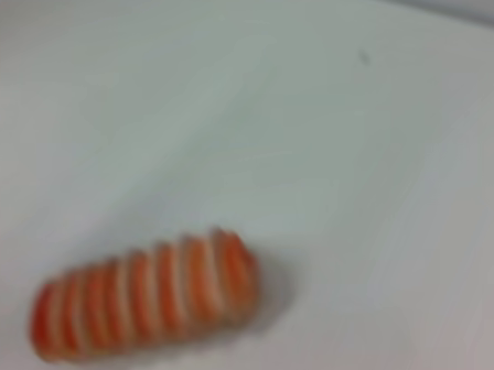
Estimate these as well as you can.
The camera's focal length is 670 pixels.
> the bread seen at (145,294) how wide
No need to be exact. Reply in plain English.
The bread seen at (145,294) has a width of 0.05m.
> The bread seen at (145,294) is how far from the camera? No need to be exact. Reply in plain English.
Looking through the camera, the bread seen at (145,294) is about 0.35m away.
